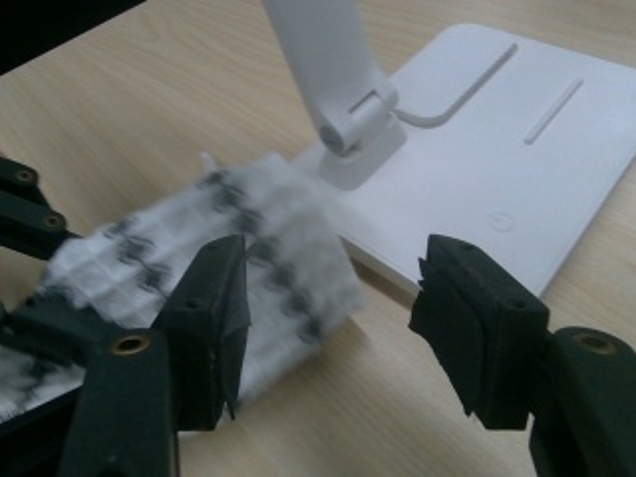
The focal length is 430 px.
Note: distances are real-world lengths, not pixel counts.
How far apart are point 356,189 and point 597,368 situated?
14.0cm

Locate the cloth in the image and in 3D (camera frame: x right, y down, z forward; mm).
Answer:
(275, 239), at (-15, 0, 154)

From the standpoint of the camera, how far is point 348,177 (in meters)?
0.192

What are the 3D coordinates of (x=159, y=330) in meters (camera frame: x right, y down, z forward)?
(-0.026, 0.015, 0.069)

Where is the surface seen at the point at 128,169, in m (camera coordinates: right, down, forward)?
(-0.113, -0.041, 0.252)

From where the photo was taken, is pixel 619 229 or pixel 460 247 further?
pixel 619 229

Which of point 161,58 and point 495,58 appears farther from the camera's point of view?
point 161,58

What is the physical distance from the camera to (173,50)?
13.05 inches

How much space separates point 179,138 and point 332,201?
0.410 feet

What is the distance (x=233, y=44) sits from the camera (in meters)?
0.324

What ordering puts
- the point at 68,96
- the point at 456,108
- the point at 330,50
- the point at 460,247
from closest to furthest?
the point at 460,247 → the point at 330,50 → the point at 456,108 → the point at 68,96

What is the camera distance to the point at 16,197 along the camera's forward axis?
0.152m

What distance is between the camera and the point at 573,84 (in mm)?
222

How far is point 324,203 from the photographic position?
19.2 centimetres

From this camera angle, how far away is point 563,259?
0.165m

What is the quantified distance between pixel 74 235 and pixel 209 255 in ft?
0.317

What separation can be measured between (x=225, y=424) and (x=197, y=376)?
99mm

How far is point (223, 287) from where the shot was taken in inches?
3.04
